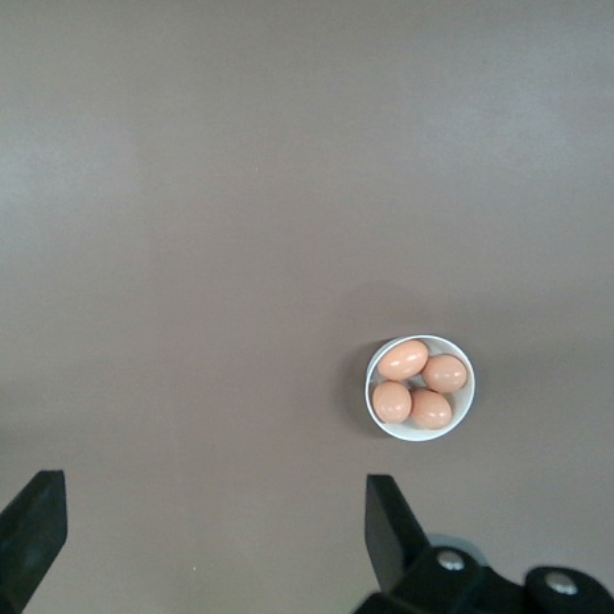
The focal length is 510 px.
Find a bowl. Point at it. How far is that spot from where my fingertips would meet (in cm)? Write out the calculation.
Where the fingertips would meet: at (220, 485), depth ≈ 16.4 cm
Bowl: at (460, 402), depth ≈ 55.7 cm
Ahead = object depth - fingertip depth = 55.7 - 16.4 = 39.3 cm
Right of the fingertips ≈ 23.6 cm
Down from the fingertips ≈ 5.3 cm
Straight-line distance = sqrt(ahead^2 + right^2 + down^2) = sqrt(39.3^2 + 23.6^2 + 5.3^2) = 46.1 cm
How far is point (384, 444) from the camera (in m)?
0.600
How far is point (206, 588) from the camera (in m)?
0.624
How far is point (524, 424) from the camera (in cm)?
59.9
